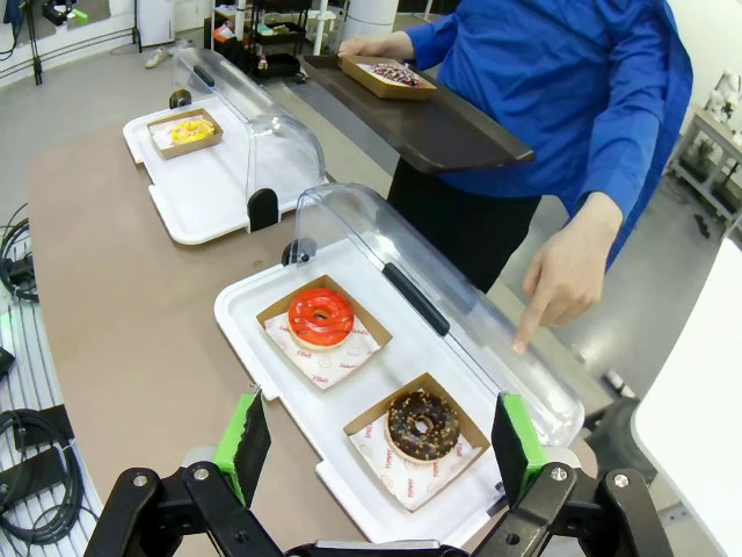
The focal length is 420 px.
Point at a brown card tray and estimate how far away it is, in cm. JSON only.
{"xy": [357, 435], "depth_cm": 49.4}
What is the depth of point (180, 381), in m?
0.50
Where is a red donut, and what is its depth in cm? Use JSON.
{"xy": [320, 318], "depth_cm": 56.7}
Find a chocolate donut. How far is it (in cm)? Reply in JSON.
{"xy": [421, 424], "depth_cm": 49.7}
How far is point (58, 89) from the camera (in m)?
2.41
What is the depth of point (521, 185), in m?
0.72
